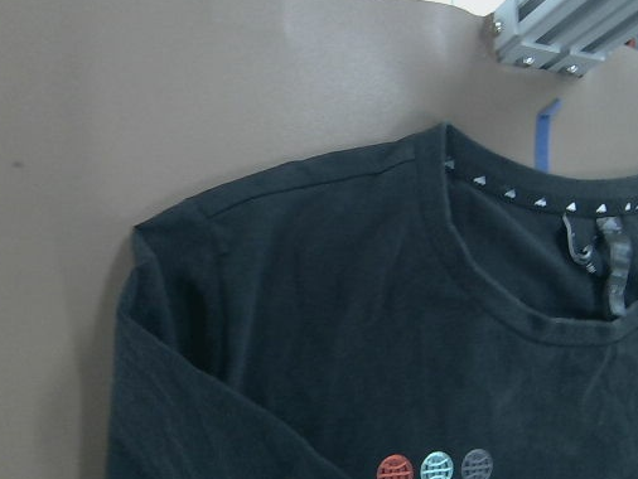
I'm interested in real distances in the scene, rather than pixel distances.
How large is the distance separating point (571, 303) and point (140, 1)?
0.929 feet

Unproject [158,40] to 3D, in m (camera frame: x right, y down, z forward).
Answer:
(-0.079, -0.098, 0.296)

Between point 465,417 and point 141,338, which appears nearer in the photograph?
point 141,338

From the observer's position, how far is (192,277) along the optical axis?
0.272 m

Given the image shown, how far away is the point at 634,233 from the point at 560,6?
0.492ft

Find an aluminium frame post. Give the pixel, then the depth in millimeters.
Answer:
[595, 4], 294 millimeters

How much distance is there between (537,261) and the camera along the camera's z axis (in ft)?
1.087

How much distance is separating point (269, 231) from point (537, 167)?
6.83 inches

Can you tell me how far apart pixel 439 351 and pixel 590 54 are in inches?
7.78

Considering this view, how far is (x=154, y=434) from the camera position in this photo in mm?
242

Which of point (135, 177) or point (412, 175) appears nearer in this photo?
point (135, 177)

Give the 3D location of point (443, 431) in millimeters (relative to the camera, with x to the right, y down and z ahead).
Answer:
(64, 99, 295)

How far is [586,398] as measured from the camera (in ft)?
1.059

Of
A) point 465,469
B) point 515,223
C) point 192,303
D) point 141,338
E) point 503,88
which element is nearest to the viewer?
point 141,338

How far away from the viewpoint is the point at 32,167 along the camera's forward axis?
267 millimetres

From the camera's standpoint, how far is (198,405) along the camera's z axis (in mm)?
244

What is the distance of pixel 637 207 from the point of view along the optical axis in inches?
14.34

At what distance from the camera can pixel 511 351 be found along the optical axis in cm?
31.5
